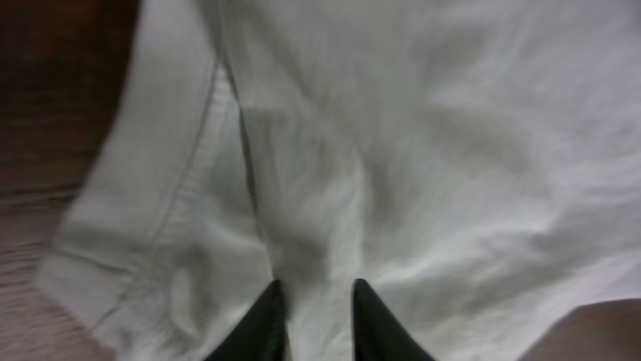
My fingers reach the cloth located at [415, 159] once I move 3.1 centimeters to the right, 3.2 centimeters up and 2.6 centimeters forward.
